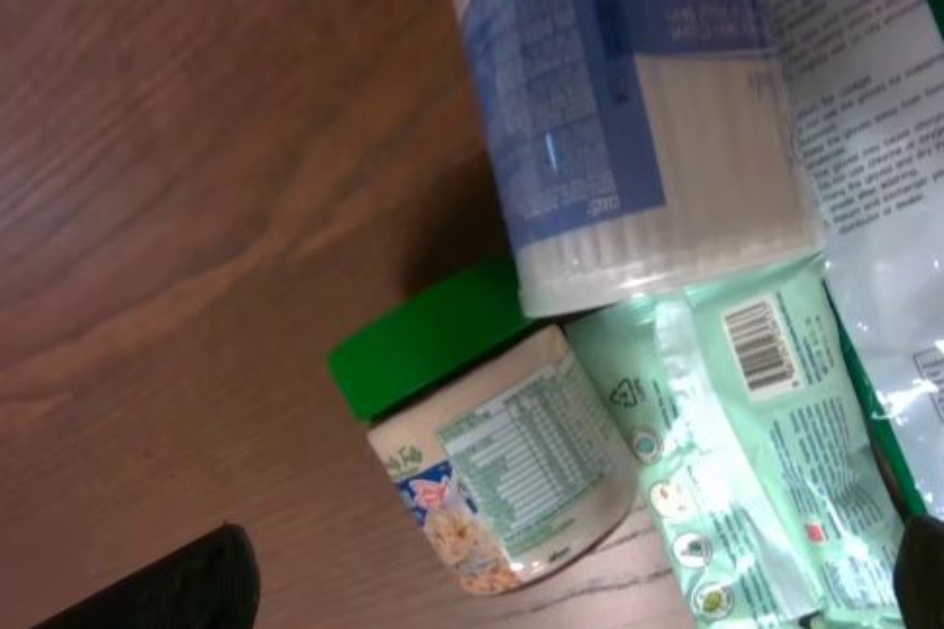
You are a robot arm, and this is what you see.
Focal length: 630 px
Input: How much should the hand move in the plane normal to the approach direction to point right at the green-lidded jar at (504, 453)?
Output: 1.6 cm left / 2.3 cm down
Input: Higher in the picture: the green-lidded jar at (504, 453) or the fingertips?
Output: the green-lidded jar at (504, 453)
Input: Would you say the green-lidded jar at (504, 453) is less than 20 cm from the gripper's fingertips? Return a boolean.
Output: true
